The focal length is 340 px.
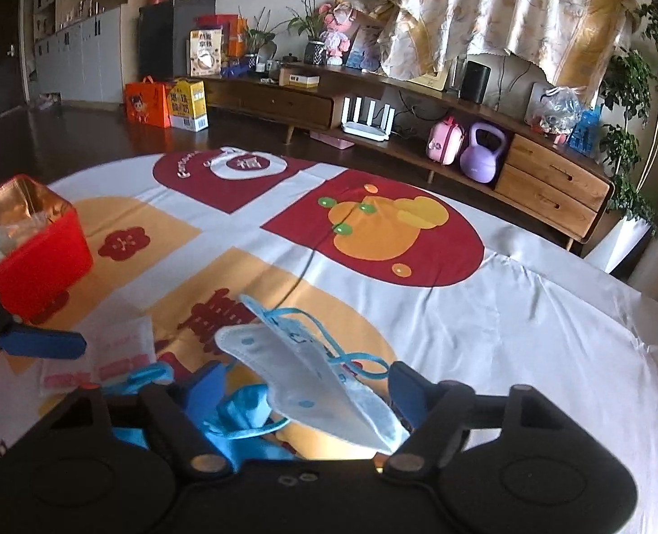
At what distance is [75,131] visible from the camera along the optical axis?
6.318 feet

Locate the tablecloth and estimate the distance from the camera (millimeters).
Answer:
(520,306), 299 millimeters

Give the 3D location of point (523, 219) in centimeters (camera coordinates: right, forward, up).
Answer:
(92.4, 140.1, 23.7)

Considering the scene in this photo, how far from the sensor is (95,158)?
1.55 meters

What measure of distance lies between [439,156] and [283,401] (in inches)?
59.41

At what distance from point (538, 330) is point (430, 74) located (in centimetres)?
156.3

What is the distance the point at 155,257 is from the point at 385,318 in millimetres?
209

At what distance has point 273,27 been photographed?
5.619 ft

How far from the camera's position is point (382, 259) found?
321 mm

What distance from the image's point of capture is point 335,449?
144mm

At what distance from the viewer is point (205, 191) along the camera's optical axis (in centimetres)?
37.8

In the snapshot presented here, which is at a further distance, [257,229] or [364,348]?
[257,229]

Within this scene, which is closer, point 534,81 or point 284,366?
point 284,366

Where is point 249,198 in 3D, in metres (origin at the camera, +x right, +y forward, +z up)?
(-0.090, 0.376, 0.080)

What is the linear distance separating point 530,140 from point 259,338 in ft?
4.77

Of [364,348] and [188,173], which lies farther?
[188,173]

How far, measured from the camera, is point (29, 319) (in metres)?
0.20

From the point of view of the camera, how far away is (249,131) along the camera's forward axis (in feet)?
6.25
